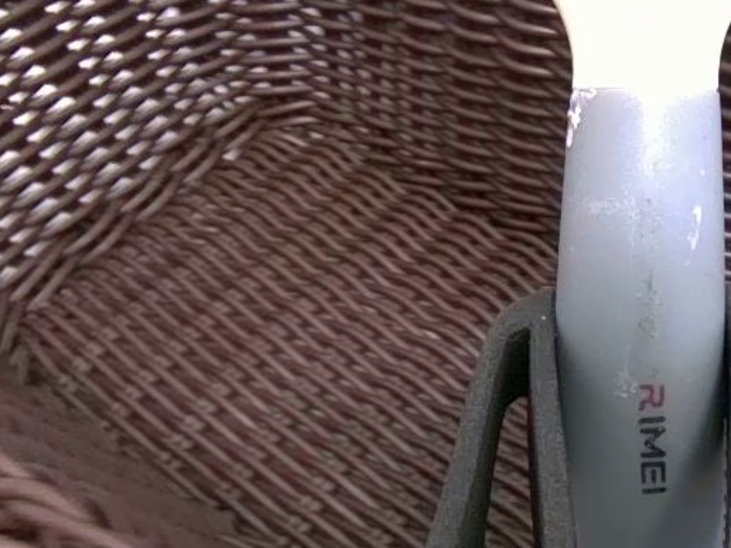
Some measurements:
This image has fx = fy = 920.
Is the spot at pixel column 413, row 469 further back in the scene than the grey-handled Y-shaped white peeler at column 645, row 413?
yes

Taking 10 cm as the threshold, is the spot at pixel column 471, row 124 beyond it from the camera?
yes

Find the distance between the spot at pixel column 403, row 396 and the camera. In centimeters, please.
25.4

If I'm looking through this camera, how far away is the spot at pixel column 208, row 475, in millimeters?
246

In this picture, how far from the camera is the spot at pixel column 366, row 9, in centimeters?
29.8

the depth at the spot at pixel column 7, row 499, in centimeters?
13.4

